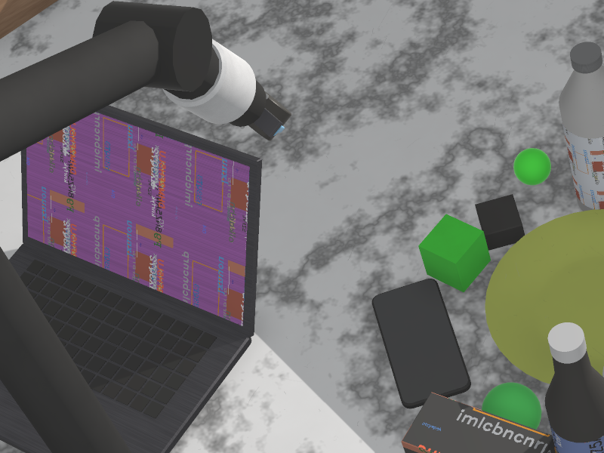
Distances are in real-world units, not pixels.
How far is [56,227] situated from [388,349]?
16.50 inches

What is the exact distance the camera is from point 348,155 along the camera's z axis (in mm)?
1941

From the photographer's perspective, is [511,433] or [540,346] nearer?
[511,433]

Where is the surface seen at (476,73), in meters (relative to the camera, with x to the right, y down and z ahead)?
(0.200, -0.175, 1.974)

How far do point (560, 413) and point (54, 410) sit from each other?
45.7 centimetres

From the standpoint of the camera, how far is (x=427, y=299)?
177.3cm

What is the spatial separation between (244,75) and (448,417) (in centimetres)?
37.9

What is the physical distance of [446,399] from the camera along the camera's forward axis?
1.606m

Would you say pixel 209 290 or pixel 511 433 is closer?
pixel 511 433

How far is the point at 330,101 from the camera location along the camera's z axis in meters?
2.003

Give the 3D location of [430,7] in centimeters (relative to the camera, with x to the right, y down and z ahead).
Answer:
(15.4, -26.2, 206.3)

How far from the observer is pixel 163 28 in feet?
4.386

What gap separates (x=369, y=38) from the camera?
2.054 m

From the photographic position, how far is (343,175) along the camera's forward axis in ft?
6.310

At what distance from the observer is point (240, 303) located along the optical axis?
1784mm

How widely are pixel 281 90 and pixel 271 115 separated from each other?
0.524m

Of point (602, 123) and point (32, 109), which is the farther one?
point (602, 123)
